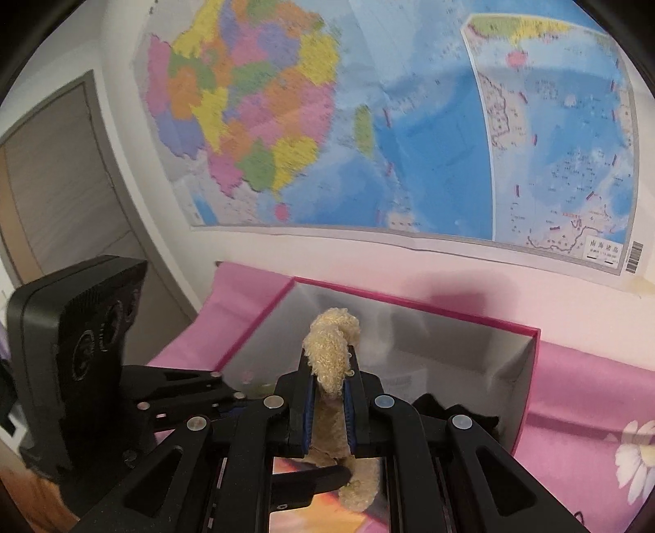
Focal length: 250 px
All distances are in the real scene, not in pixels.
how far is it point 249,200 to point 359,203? 20.9 centimeters
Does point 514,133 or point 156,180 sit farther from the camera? point 156,180
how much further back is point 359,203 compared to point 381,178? 3.7 centimeters
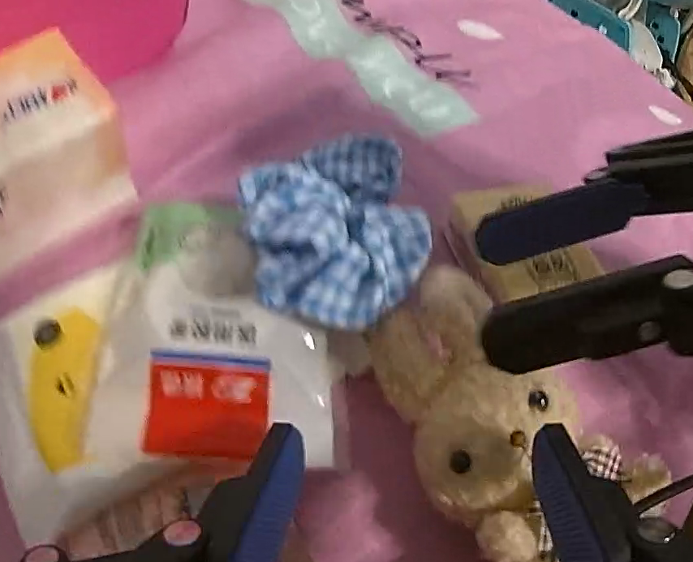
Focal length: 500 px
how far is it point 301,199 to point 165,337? 5.9 centimeters
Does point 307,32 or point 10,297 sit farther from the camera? point 307,32
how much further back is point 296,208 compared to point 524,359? 4.2 centimeters
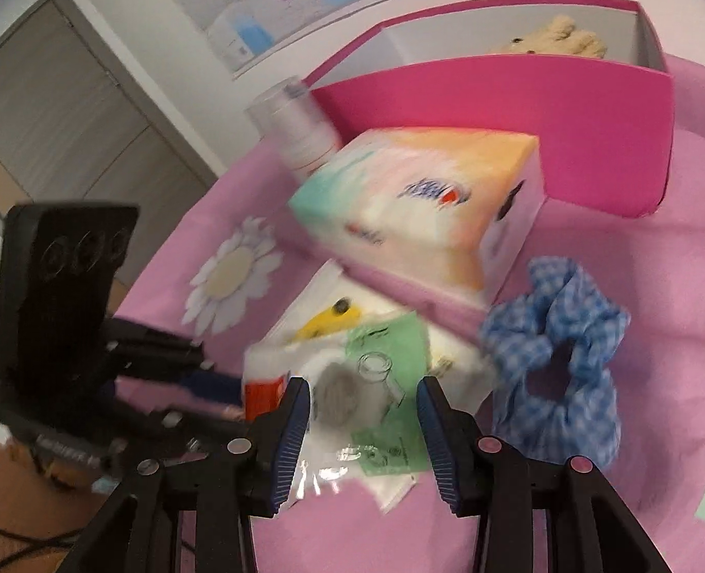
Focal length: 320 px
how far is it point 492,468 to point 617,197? 15.5 centimeters
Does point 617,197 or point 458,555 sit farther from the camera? point 617,197
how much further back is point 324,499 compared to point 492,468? 6.0 centimeters
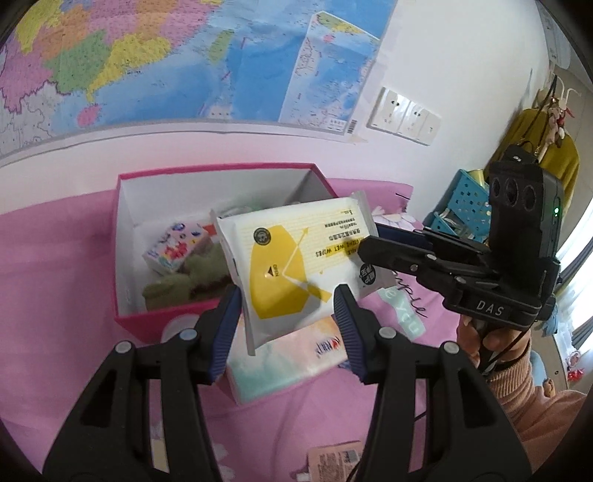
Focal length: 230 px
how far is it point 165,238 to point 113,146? 15.1 centimeters
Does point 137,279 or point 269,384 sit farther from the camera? point 137,279
